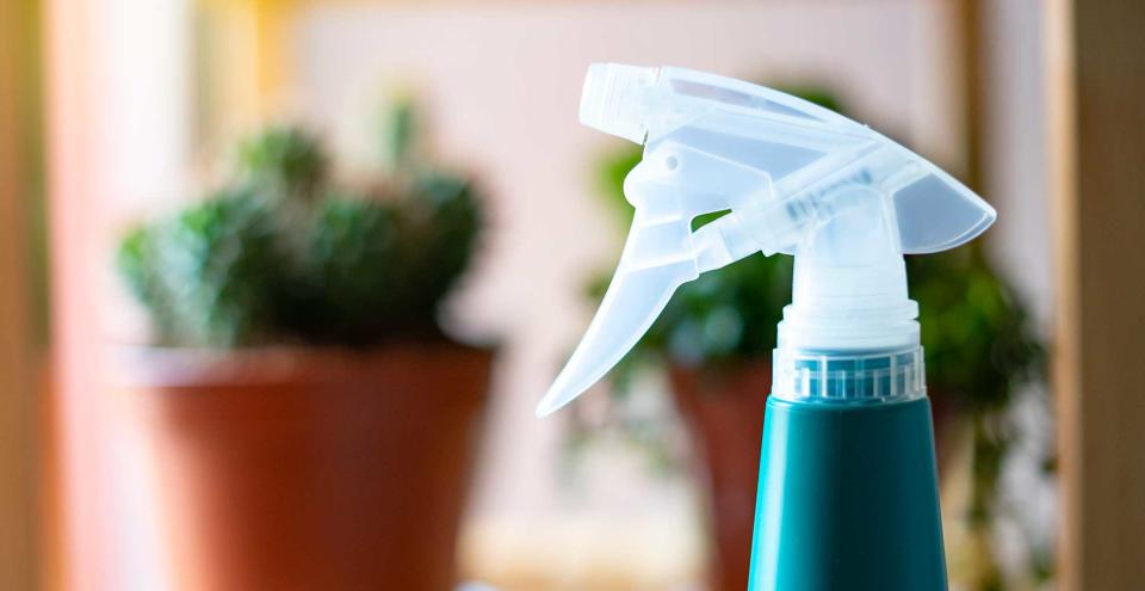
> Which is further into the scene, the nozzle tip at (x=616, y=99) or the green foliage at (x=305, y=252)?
The green foliage
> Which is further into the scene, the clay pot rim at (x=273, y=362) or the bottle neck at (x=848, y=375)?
The clay pot rim
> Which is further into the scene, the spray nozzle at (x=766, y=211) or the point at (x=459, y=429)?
The point at (x=459, y=429)
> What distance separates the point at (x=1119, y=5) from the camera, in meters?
0.401 m
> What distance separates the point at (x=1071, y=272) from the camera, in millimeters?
408 mm
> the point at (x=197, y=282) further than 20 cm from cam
Yep
